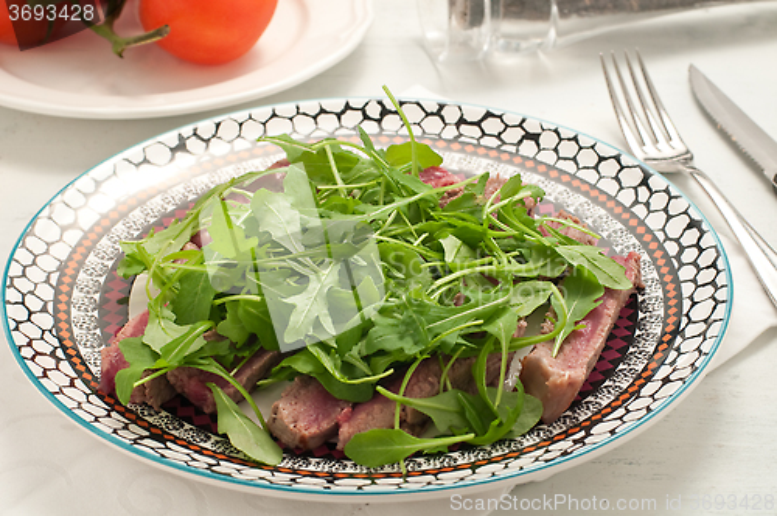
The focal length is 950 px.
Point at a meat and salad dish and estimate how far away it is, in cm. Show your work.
Location: (367, 303)
Edge pixels: (115, 336), (628, 299)
Apparent size = √((628 - 115)² + (336 - 299)²) = 514 px
True size ≈ 17.7 cm
Distance from the camera = focal length × true size / apparent size = 950 × 17.7 / 514 = 32.7 cm
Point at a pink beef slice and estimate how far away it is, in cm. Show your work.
Location: (414, 389)
Edge pixels: (337, 435), (510, 355)
Apparent size = √((510 - 337)² + (435 - 355)²) = 191 px
True size ≈ 6.3 cm
Distance from the camera = focal length × true size / apparent size = 950 × 6.3 / 191 = 31.3 cm
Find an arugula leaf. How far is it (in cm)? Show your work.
Location: (392, 446)
Edge pixels: (344, 449), (473, 435)
Apparent size = √((473 - 344)² + (449 - 435)²) = 130 px
True size ≈ 4.0 cm
Distance from the camera = focal length × true size / apparent size = 950 × 4.0 / 130 = 29.2 cm
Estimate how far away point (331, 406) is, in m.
0.316
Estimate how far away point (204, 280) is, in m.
0.322
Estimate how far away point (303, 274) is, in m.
0.328
